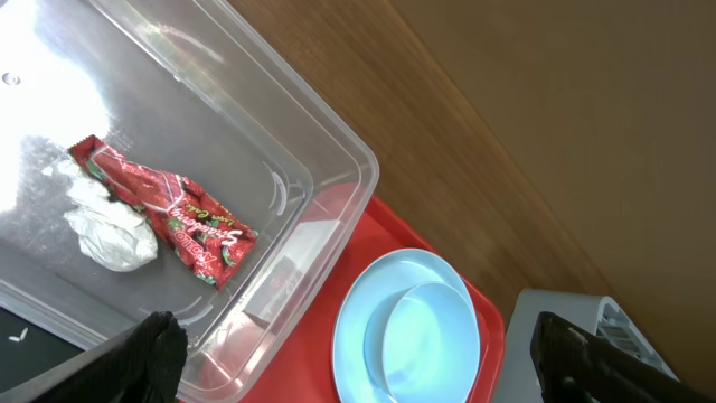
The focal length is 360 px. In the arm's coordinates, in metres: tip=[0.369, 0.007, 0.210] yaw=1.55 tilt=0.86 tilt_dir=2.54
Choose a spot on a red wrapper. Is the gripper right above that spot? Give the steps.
Red wrapper: at (209, 240)
Going straight down, the gripper lands at: (200, 301)
Gap right in the picture ≈ 0.000 m
Gap up in the picture ≈ 0.045 m
Picture right, in the arm's axes = (cos(yaw), sin(yaw)) = (cos(1.55), sin(1.55)) = (0.021, 1.000)
Picture up, in the arm's axes = (-sin(yaw), cos(yaw)) = (-1.000, 0.021)
Move = gap right · picture right + gap up · picture up = 0.000 · (0.021, 1.000) + 0.045 · (-1.000, 0.021) = (-0.045, 0.001) m
Target = tip + move = (0.369, 0.007) + (-0.045, 0.001) = (0.324, 0.008) m
Distance to move = √((-0.045)² + 0.001²) = 0.045 m
Lined up (within 0.02 m)? 0.045 ≥ 0.02, so no
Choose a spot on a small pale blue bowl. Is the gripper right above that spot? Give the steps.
Small pale blue bowl: at (421, 347)
Going straight down, the gripper lands at: (200, 301)
Gap right in the picture ≈ 0.224 m
Gap up in the picture ≈ -0.048 m
Picture right, in the arm's axes = (cos(yaw), sin(yaw)) = (cos(1.55), sin(1.55)) = (0.021, 1.000)
Picture up, in the arm's axes = (-sin(yaw), cos(yaw)) = (-1.000, 0.021)
Move = gap right · picture right + gap up · picture up = 0.224 · (0.021, 1.000) + (-0.048) · (-1.000, 0.021) = (0.053, 0.223) m
Target = tip + move = (0.369, 0.007) + (0.053, 0.223) = (0.422, 0.230) m
Distance to move = √(0.053² + 0.223²) = 0.229 m
Lined up (within 0.02 m)? 0.229 ≥ 0.02, so no
